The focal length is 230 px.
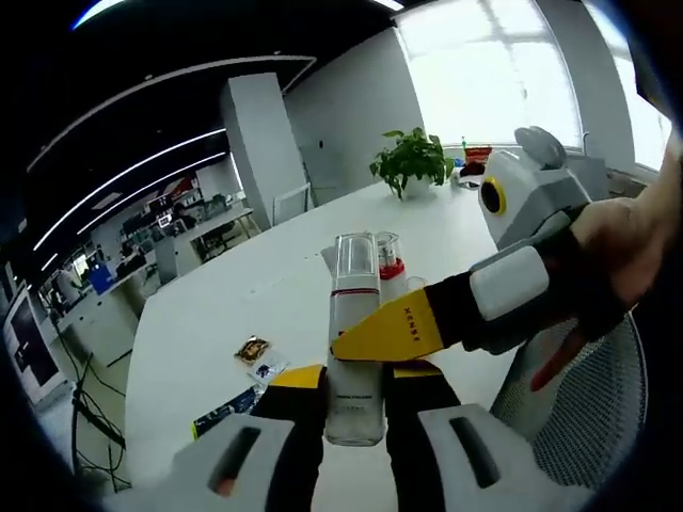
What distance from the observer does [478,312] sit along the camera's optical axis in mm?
74

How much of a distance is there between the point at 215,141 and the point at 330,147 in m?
3.654

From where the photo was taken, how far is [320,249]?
749 mm

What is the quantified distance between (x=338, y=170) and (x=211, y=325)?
10.404 feet

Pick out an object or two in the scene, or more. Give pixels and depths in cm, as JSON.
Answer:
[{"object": "table", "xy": [212, 309], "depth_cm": 55.7}, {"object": "white bottle", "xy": [352, 312], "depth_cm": 11.1}, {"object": "potted plant", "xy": [412, 161], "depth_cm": 89.1}]

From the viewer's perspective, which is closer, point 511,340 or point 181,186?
point 511,340

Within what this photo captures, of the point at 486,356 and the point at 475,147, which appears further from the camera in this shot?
the point at 475,147

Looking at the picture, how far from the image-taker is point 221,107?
2.395m

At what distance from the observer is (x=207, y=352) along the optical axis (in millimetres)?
395

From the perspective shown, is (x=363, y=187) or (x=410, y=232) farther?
(x=363, y=187)

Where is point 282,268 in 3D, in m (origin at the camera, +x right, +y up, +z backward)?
(-0.203, -0.041, -0.691)

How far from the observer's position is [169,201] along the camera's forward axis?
145.48 inches

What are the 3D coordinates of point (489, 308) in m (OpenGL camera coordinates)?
(0.053, -0.020, -0.071)

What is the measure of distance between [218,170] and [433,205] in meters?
5.684

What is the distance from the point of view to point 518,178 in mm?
99

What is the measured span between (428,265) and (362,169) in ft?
9.111

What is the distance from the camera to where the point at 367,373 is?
9.4 cm

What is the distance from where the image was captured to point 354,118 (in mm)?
2642
